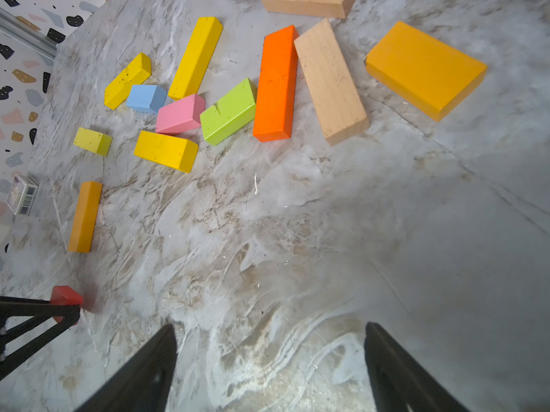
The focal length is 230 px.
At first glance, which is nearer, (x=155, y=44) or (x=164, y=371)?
(x=164, y=371)

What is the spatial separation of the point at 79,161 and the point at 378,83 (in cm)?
45.1

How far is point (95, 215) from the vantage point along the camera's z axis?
315 mm

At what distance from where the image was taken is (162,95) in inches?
11.13

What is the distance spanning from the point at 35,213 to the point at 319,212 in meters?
0.555

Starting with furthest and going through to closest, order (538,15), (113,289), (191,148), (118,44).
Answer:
(118,44) → (113,289) → (191,148) → (538,15)

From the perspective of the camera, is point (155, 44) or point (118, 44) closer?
point (155, 44)

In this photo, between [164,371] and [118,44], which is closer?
[164,371]

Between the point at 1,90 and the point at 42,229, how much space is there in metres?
0.394

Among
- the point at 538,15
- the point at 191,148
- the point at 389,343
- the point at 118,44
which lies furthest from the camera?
the point at 118,44

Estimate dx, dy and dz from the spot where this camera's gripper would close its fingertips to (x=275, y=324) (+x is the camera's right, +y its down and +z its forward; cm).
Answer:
(0.1, 2.9, 7.0)

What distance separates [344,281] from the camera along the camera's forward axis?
14.9 centimetres

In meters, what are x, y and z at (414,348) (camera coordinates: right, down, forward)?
(0.075, 0.072, 0.126)

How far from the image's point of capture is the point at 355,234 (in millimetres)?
151

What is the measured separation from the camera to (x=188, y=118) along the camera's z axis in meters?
0.234

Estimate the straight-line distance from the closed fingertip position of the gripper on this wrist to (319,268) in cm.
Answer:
7.0

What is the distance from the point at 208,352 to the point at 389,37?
0.251m

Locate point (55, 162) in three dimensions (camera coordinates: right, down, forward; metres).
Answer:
(-0.413, -0.076, 0.428)

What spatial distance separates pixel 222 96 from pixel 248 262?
16.1 centimetres

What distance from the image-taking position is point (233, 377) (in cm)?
17.4

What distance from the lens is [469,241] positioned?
0.405ft

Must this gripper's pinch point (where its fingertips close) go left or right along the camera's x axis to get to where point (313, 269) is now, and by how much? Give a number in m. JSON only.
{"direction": "right", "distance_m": 0.027}

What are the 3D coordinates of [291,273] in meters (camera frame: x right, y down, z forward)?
(0.012, 0.045, 0.167)

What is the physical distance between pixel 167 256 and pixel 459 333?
0.232m

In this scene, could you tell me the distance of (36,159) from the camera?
1.584 ft

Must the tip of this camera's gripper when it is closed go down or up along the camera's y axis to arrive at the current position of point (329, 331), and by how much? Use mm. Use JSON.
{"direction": "down", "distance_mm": 24}

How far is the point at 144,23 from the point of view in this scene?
1.168 ft
